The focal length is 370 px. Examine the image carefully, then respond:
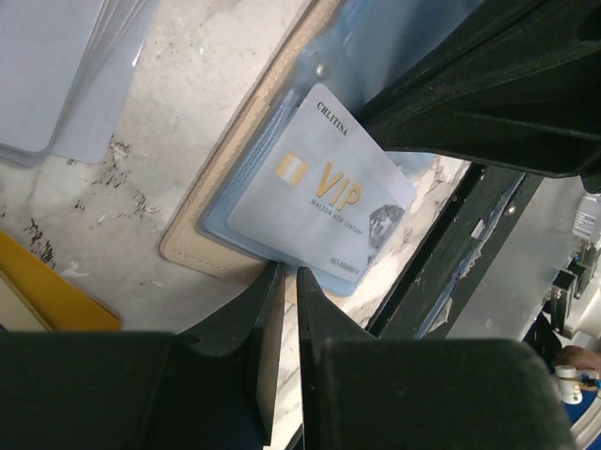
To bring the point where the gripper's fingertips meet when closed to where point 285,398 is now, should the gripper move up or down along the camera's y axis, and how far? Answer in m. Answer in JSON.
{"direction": "down", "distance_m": 0.076}

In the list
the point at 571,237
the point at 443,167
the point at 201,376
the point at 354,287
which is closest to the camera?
the point at 201,376

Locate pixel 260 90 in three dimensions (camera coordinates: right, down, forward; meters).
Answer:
(-0.013, -0.044, 0.116)

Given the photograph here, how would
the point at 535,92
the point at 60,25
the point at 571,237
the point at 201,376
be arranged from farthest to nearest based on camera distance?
the point at 571,237 > the point at 535,92 > the point at 60,25 > the point at 201,376

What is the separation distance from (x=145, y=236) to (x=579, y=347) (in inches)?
45.04

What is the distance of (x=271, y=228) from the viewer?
0.13 m

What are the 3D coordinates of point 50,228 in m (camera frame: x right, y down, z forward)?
(-0.064, 0.000, 0.092)

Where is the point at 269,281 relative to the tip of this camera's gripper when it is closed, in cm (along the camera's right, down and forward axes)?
(-0.5, -0.2, -2.9)

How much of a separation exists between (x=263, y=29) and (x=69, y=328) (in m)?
0.10

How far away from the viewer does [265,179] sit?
12.2cm

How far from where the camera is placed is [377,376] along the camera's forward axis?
0.03m

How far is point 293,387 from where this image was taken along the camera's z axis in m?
0.20

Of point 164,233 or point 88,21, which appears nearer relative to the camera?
point 88,21

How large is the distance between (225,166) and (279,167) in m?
0.02

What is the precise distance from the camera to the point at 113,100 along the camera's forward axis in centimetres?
9.0

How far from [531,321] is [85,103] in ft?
2.55

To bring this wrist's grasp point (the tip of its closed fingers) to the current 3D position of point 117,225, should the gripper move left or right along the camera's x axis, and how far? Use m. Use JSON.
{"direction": "left", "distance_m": 0.046}

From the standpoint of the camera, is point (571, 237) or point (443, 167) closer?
point (443, 167)

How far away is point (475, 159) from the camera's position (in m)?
0.14

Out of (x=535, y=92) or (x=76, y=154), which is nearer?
(x=76, y=154)

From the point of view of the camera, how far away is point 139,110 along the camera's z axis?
0.10 metres

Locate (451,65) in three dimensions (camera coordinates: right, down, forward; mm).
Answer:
(45, -50, 112)

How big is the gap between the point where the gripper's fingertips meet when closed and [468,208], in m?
0.18

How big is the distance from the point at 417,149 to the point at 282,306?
0.08m

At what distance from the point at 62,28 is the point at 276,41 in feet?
0.19

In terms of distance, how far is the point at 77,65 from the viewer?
78 mm

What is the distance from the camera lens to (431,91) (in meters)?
0.12
